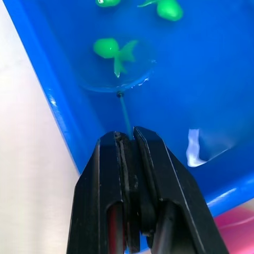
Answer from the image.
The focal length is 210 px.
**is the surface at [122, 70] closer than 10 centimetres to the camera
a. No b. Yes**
a.

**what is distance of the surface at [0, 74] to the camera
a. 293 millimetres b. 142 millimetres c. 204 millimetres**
c.

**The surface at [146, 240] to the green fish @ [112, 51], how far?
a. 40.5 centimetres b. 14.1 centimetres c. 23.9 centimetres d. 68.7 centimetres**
b.

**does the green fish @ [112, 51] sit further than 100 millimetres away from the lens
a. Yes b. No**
a.

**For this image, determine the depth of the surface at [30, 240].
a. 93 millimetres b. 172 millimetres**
b.

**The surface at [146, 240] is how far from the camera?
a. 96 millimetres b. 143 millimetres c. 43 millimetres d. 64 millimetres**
d.

